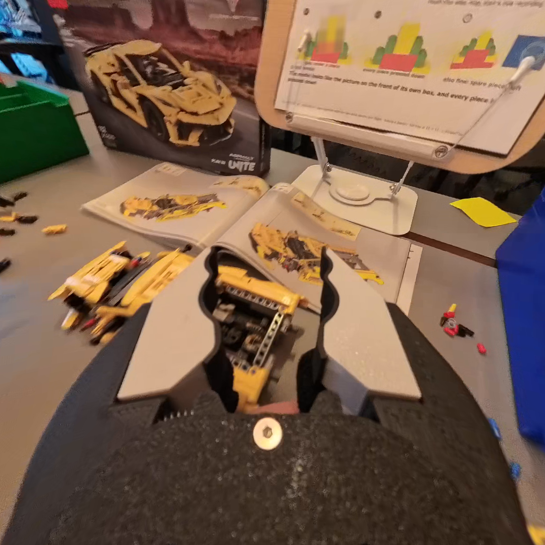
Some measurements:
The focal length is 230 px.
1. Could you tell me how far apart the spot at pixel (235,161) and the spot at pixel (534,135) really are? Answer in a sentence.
Measured in 3D, the distance from the spot at pixel (235,161) to the spot at pixel (534,135) is 40.7 cm.
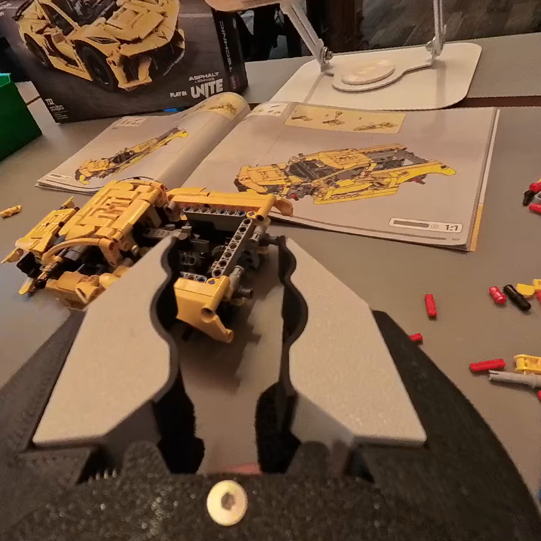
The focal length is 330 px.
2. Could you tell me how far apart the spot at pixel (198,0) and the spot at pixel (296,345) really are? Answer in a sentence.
Measured in 3D, the distance from the spot at pixel (198,0) to the spot at pixel (296,345) is 48.7 cm.
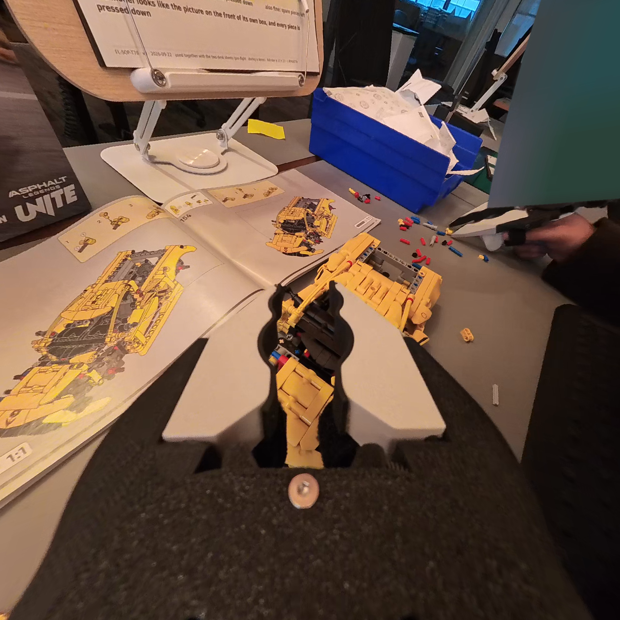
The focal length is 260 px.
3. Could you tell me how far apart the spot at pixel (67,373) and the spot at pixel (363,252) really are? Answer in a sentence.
Measured in 3D, the distance from the spot at pixel (67,373) to the spot at pixel (363,252) is 28.3 cm.
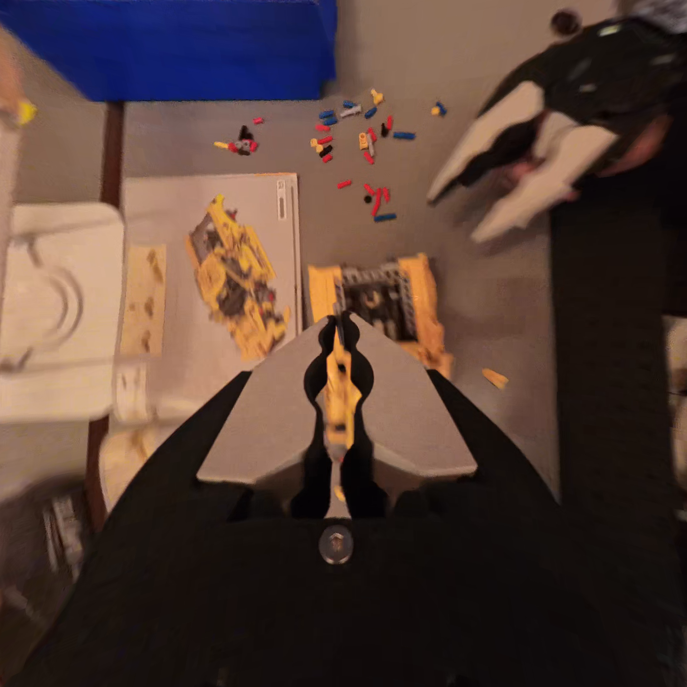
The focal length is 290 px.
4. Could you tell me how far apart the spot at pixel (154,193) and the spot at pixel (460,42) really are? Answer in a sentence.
Measured in 3D, the distance from the spot at pixel (154,193) to the spot at pixel (460,42) is 39.8 cm.
